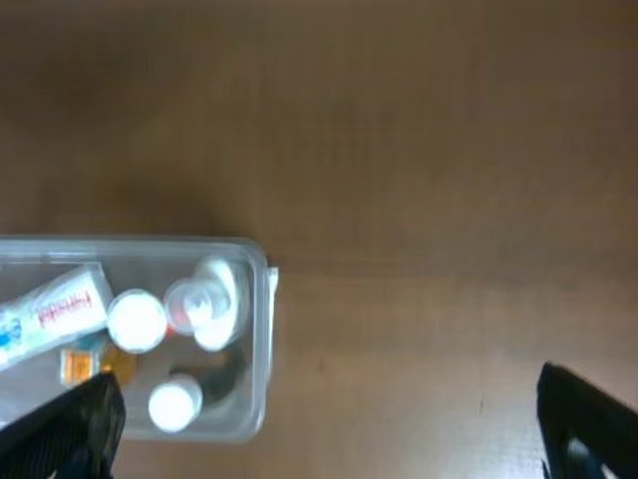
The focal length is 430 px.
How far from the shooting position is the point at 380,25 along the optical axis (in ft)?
1.304

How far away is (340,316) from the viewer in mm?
383

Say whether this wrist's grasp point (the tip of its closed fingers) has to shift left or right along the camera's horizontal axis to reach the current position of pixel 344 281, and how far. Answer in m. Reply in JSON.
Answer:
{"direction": "right", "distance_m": 0.024}

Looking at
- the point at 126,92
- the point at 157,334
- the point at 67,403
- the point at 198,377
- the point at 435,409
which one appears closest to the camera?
the point at 67,403

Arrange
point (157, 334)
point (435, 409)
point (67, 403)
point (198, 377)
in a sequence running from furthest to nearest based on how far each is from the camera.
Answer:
1. point (435, 409)
2. point (198, 377)
3. point (157, 334)
4. point (67, 403)

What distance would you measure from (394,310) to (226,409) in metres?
0.162

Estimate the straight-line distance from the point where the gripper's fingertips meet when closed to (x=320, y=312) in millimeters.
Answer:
291

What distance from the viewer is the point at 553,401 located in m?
0.090

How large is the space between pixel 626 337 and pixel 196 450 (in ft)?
1.268

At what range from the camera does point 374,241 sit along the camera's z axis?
385 millimetres

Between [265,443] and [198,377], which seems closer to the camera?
[198,377]

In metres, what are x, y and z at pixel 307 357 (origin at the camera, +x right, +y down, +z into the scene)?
(-0.010, 0.104, 0.383)

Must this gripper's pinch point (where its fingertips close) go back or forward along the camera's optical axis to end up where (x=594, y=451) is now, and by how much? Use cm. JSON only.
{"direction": "back", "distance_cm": 1.7}

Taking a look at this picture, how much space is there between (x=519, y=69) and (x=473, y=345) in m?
0.248

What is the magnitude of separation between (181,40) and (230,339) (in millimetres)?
293

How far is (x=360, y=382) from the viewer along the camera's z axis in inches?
14.89

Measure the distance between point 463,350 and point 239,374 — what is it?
19.1 cm

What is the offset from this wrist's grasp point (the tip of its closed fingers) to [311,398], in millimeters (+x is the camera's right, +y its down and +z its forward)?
(-5, 106, 285)

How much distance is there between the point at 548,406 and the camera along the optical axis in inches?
3.60

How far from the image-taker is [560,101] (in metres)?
0.383

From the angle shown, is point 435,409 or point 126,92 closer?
point 435,409

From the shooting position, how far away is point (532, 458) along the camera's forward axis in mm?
365

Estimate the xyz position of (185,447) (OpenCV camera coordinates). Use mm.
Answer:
(-120, 187, 385)

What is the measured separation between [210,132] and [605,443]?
0.385m

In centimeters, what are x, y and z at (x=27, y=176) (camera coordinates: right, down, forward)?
(-28.3, -6.1, 41.1)

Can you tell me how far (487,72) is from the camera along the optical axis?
1.274 feet
